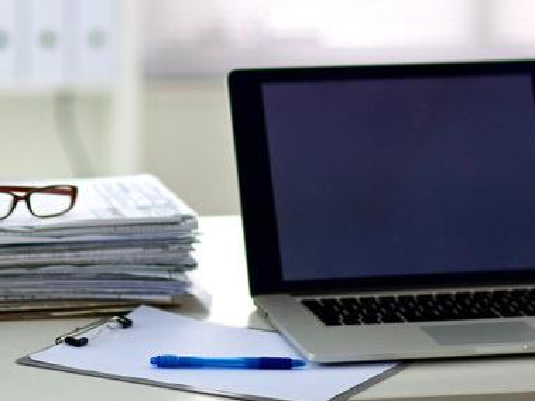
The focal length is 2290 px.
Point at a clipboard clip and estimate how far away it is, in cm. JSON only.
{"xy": [93, 331], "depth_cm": 213.1}
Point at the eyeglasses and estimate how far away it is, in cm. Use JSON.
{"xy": [7, 201], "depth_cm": 228.2}
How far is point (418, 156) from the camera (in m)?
2.261
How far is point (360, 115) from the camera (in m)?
2.262
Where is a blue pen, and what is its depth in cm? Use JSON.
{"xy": [225, 362], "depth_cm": 202.2}
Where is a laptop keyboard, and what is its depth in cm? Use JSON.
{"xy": [448, 307], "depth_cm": 216.0}
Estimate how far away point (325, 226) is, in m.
2.228
